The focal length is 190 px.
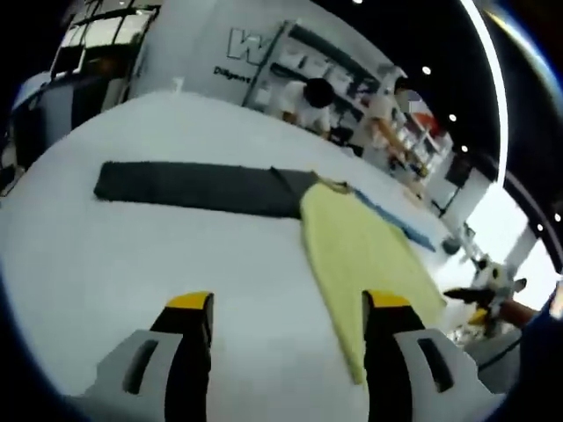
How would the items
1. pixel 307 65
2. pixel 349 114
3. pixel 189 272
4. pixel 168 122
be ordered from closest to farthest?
pixel 189 272 → pixel 168 122 → pixel 307 65 → pixel 349 114

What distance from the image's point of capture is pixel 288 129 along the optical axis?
2.967 ft

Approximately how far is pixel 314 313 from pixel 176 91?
0.976 m

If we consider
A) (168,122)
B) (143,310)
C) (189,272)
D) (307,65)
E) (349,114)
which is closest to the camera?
(143,310)

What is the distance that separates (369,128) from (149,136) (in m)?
1.637

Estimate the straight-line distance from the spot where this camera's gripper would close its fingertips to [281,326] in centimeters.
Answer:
5.9

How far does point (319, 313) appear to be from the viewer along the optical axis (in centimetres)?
17.4

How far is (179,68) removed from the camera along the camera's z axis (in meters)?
1.544

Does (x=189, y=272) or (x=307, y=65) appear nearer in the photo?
(x=189, y=272)

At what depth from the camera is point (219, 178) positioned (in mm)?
284

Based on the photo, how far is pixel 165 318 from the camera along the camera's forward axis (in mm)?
66

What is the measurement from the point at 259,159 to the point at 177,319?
38.4 cm

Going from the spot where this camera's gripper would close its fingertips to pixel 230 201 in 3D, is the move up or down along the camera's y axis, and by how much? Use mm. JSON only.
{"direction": "up", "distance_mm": 63}

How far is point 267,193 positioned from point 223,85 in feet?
8.353

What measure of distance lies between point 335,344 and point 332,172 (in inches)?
21.19

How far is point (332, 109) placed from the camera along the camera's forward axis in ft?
8.650

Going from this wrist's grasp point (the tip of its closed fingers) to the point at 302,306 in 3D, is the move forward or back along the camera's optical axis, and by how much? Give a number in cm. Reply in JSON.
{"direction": "forward", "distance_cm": 5.0}

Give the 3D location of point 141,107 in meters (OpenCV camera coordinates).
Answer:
(-0.453, -0.323, 0.385)

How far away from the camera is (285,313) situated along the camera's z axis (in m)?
0.160

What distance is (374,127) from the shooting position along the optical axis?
137.8 cm

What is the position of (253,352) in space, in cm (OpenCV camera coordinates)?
(-2.6, 11.4, 11.7)

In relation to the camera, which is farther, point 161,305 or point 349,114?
point 349,114

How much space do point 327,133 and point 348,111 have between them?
5.934 ft

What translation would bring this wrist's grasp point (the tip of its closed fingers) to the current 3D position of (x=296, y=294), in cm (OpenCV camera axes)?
(1.3, 3.7, 5.9)

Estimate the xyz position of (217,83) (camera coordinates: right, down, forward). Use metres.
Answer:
(-0.925, -1.739, 1.987)

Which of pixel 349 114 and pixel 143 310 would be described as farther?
pixel 349 114

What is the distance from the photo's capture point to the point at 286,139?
68.7cm
